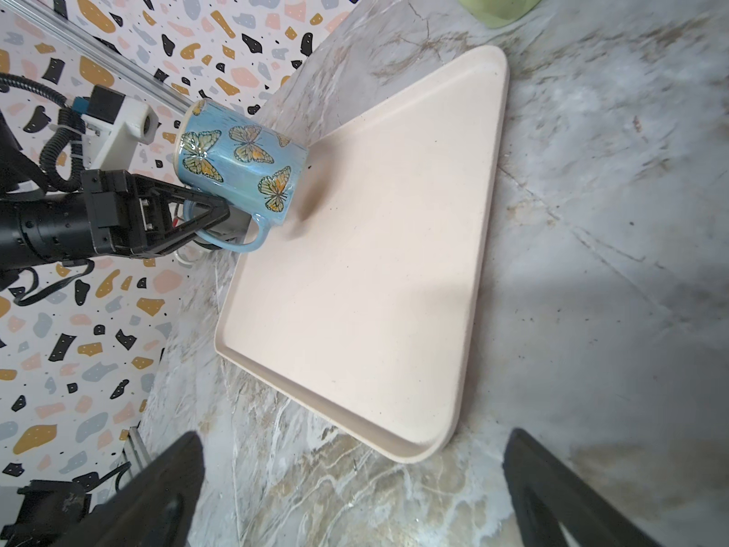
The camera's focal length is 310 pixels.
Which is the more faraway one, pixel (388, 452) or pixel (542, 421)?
pixel (388, 452)
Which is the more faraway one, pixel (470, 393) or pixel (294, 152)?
pixel (294, 152)
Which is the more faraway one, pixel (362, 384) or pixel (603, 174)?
pixel (362, 384)
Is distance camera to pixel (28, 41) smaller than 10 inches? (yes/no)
no
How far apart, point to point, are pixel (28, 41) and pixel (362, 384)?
36.9 inches
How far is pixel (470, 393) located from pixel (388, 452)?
2.2 inches
